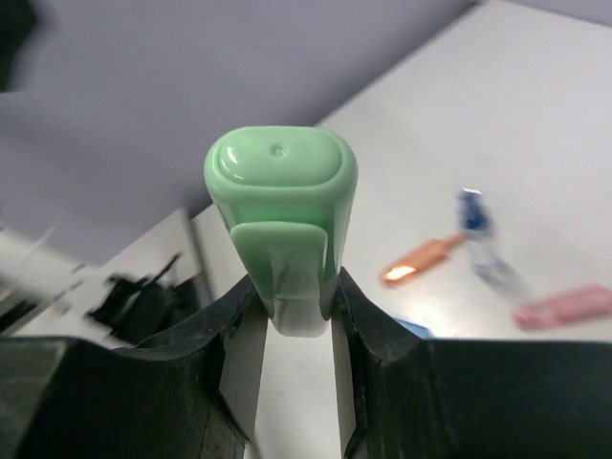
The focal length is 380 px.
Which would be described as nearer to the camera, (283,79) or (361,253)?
(361,253)

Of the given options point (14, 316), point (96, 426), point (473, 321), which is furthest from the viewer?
point (14, 316)

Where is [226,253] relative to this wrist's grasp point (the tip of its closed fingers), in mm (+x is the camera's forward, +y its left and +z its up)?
(480, 142, -26)

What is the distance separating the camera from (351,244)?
0.520m

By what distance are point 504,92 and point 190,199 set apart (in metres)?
0.583

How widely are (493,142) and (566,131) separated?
83mm

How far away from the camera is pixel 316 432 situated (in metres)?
0.403

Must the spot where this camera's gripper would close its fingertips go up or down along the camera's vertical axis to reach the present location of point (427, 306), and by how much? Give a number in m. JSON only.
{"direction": "down", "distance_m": 0.071}

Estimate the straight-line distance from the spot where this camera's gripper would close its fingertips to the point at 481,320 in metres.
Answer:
0.310

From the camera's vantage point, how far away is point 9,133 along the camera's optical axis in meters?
0.555

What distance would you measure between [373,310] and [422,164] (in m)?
0.477

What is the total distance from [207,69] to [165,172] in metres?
0.204

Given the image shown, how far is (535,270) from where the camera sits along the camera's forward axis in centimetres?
39.2

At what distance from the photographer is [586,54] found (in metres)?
0.515

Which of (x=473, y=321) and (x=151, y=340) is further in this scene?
(x=473, y=321)

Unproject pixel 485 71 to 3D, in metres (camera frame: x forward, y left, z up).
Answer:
(0.587, -0.270, 0.245)

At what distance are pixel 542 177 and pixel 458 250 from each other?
13.5cm

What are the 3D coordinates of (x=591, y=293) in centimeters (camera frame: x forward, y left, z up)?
(34.8, -26.0, -6.2)

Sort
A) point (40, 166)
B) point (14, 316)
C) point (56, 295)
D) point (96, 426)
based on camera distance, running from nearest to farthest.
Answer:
point (96, 426)
point (56, 295)
point (40, 166)
point (14, 316)

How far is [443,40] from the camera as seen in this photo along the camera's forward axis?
678mm

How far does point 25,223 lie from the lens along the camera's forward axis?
643 millimetres

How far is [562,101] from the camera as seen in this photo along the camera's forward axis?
49.0cm

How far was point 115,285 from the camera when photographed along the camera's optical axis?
0.460 m

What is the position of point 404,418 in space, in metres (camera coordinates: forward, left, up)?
(0.038, -0.009, -0.020)

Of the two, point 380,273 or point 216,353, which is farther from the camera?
point 380,273

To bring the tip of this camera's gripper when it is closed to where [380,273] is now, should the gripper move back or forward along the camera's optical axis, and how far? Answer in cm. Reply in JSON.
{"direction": "forward", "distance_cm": 32.6}

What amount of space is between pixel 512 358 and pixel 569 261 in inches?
16.77
